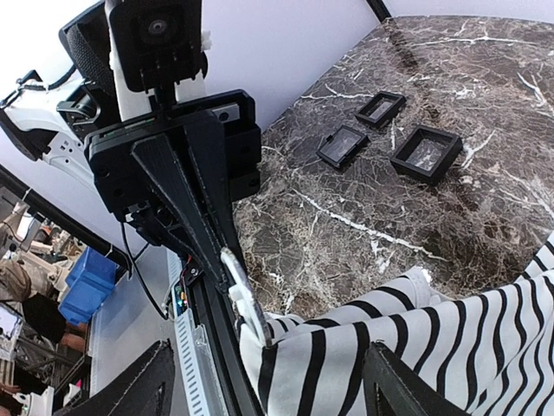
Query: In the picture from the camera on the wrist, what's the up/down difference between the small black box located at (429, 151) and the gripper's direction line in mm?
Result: up by 9 mm
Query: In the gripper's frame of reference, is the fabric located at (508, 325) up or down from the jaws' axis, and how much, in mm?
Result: down by 53 mm
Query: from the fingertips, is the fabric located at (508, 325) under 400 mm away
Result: yes
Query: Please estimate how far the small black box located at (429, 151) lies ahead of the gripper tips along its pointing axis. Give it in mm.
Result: 271 mm
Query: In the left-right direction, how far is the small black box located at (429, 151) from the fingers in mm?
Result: right by 202 mm
